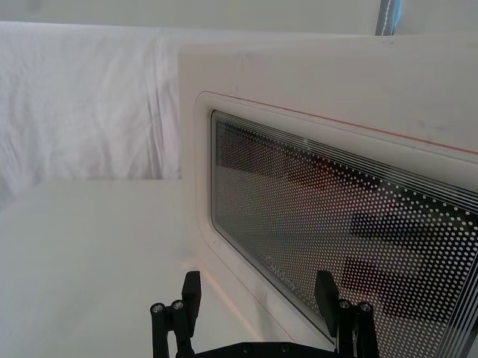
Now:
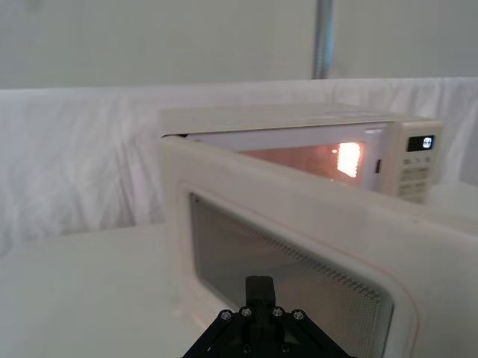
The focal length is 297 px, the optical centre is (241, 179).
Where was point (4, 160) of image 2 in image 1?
[38, 97]
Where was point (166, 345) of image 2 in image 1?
[167, 297]
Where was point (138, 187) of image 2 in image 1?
[168, 140]
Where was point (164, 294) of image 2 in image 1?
[176, 246]
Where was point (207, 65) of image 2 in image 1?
[256, 21]
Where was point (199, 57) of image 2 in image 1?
[248, 11]
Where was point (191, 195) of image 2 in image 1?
[212, 112]
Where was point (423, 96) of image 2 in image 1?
out of view
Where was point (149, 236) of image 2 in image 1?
[173, 190]
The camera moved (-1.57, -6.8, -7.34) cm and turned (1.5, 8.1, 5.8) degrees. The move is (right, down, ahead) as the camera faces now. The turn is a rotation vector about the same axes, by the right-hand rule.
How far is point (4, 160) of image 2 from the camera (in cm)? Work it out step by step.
In image 1: (38, 97)
Lens distortion: small
Without the rotation = (38, 97) rotated by (-1.5, -8.1, -5.8) degrees = (-37, 121)
Disparity in x = -37 - 4 = -41 px
Pixels from centre = -37 - 241 = -278 px
Depth = (focal length · move right - pixels from centre · move ahead) / disparity = (297 · (-1.57) - (-278) · (-7.34)) / (-41) = (-466.29 - 2040.52) / (-41) = -2506.81 / (-41) = 61.1 cm
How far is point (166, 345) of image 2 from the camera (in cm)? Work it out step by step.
In image 1: (167, 297)
Lens distortion: small
Without the rotation = (167, 297) rotated by (-1.5, -8.1, -5.8) degrees = (133, 321)
Disparity in x = 133 - 166 = -33 px
Pixels from centre = 133 - 241 = -108 px
Depth = (focal length · move right - pixels from centre · move ahead) / disparity = (297 · (-1.57) - (-108) · (-7.34)) / (-33) = (-466.29 - 792.72) / (-33) = -1259.01 / (-33) = 38.2 cm
